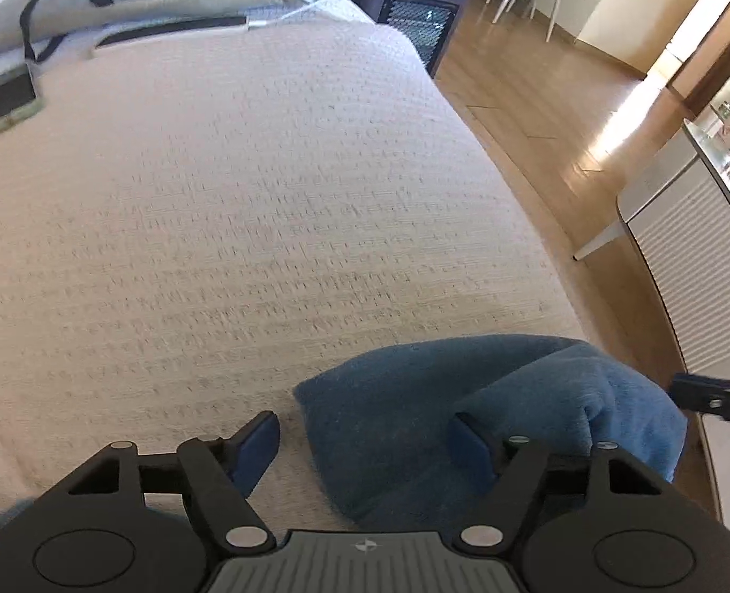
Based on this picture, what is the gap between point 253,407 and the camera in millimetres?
156

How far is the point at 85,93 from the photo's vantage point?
216 millimetres

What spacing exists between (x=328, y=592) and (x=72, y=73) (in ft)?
1.26

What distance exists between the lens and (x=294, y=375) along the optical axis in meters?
0.17

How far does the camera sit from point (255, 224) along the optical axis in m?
0.19

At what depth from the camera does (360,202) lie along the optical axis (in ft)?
0.70

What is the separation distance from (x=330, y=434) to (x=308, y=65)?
0.835 ft

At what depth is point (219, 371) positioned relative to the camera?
0.519ft

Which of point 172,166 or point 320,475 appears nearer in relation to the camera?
point 320,475

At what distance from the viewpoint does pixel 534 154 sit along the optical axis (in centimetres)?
108.6

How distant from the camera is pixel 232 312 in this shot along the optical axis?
0.559ft

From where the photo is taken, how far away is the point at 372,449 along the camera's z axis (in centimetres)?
13.7

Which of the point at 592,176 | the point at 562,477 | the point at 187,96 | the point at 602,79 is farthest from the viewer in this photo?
the point at 602,79

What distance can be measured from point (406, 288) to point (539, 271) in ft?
0.33

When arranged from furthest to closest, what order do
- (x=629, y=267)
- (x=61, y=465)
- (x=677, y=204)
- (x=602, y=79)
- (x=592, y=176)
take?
(x=602, y=79), (x=592, y=176), (x=629, y=267), (x=677, y=204), (x=61, y=465)

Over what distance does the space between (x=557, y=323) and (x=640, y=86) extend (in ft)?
11.32

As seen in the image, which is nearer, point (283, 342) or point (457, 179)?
point (283, 342)

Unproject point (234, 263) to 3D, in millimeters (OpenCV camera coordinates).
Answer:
(-61, -16, 180)

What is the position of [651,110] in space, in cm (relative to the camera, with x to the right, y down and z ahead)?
(197.5, -134.9, 204.0)

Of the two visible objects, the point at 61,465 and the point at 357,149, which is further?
the point at 357,149

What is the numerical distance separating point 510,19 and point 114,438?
2782mm

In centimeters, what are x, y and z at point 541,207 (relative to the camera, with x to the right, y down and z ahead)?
(45.7, -23.9, 95.4)

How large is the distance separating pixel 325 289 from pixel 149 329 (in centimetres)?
8.3
